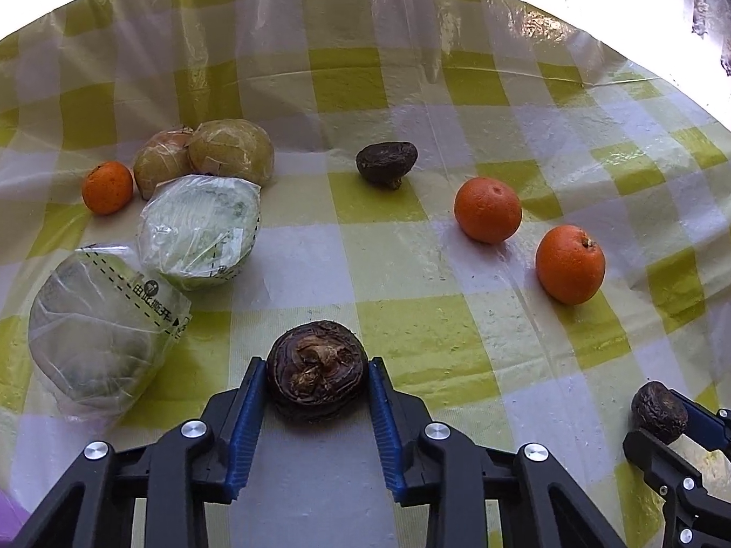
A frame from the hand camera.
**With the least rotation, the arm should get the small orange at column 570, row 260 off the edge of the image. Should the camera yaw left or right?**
left

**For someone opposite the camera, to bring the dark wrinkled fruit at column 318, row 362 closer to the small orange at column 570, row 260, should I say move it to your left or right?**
left

